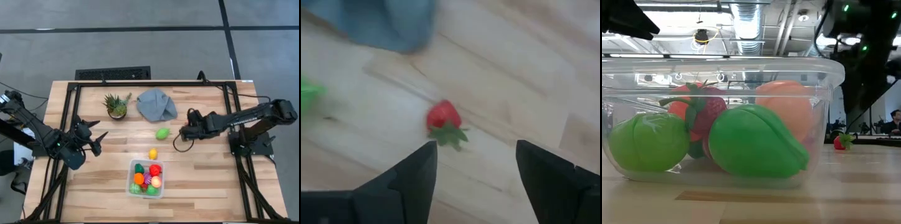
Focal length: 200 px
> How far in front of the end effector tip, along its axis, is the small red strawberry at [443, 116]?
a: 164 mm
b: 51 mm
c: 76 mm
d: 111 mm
c
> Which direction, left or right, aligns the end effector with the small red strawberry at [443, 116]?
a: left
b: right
a
